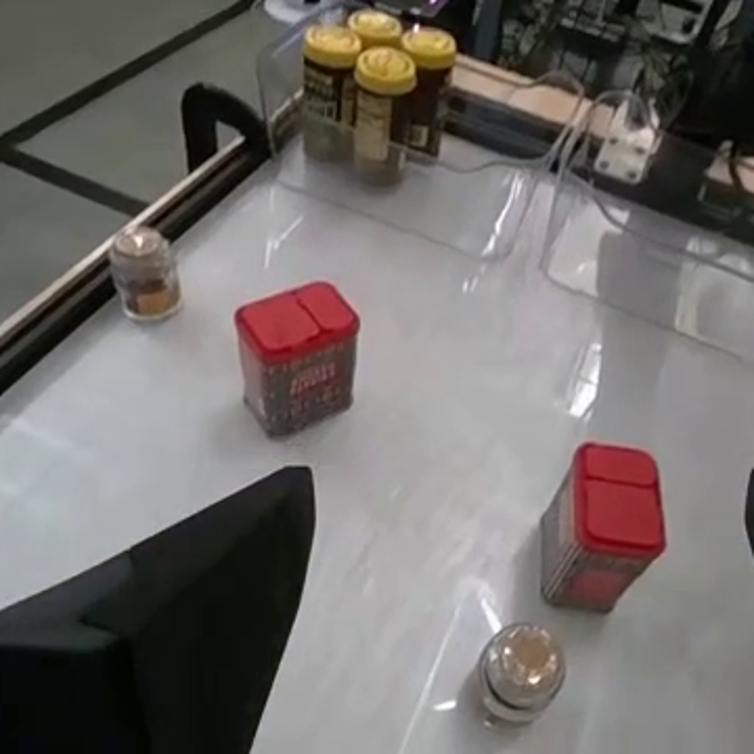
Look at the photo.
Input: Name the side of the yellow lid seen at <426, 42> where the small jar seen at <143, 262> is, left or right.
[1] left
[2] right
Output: 1
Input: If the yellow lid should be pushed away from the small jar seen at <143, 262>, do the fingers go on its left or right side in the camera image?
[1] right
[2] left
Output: 2
